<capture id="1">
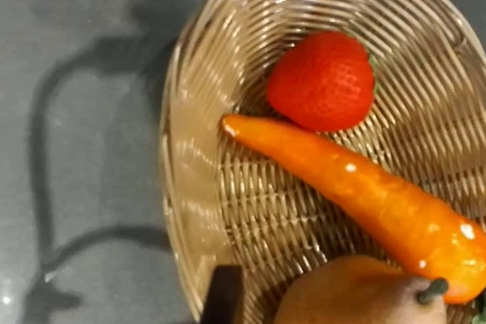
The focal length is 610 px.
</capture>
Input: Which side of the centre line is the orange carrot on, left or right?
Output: Right
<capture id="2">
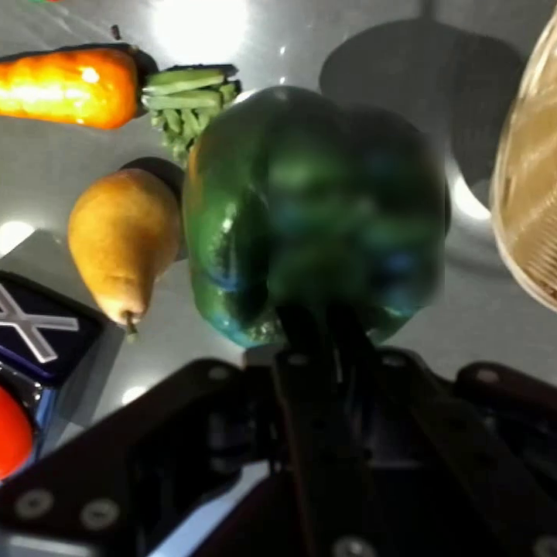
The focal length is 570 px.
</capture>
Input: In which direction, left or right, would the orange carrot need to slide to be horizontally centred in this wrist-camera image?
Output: Right
